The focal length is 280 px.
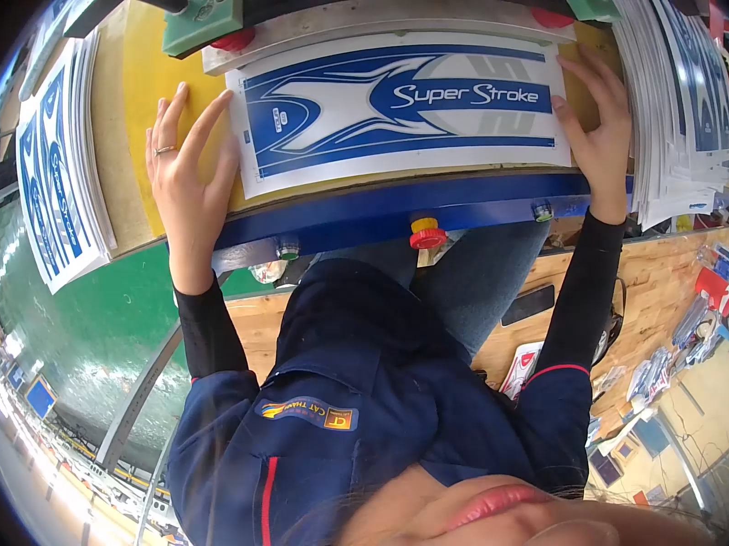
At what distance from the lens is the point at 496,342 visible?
0.683m

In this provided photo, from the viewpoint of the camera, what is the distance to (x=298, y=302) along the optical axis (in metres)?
0.460

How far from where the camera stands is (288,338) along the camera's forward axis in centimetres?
41.4

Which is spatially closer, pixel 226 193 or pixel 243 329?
pixel 226 193

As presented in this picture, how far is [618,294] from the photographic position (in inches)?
23.83

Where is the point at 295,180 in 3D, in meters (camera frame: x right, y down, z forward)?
(-0.058, -0.077, 0.220)

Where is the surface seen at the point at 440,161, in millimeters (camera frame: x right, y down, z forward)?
(62, -93, 215)

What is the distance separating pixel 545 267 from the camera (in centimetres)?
56.6

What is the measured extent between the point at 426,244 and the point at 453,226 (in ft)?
0.165

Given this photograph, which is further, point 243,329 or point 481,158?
point 243,329

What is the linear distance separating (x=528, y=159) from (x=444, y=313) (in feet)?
1.061

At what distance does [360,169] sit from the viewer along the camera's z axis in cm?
21.6

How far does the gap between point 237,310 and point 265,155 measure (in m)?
0.476

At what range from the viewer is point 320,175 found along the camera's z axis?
218mm

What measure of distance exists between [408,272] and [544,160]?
0.332 m

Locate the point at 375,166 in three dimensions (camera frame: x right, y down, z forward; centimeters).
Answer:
(0.8, -8.6, 21.6)

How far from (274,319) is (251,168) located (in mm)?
468

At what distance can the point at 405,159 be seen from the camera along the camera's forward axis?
21.3cm

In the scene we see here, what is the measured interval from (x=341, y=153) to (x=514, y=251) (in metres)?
0.367

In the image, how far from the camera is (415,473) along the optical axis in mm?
169
